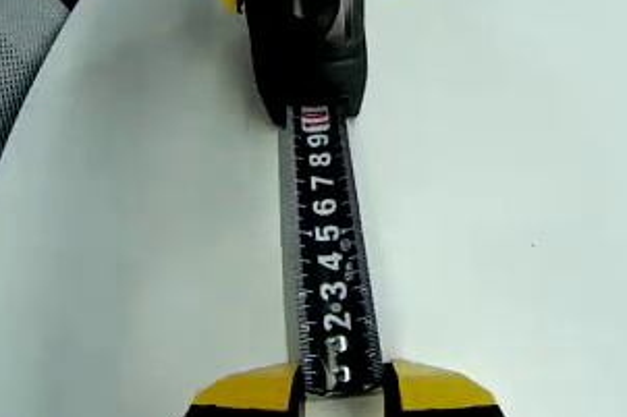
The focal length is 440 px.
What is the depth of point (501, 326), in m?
0.129
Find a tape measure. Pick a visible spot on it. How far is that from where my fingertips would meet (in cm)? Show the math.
Where the fingertips would meet: at (346, 360), depth ≈ 12.5 cm
Tape measure: at (341, 355), depth ≈ 11.6 cm
Ahead = object depth − fingertip depth = 11.6 − 12.5 = -0.9 cm
Right of the fingertips ≈ -0.2 cm
Down from the fingertips ≈ -0.6 cm
Distance = √(ahead² + right² + down²) = √((-0.9)² + (-0.2)² + (-0.6)²) = 1.1 cm
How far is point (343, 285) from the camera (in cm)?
13.1
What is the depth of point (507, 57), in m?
0.206
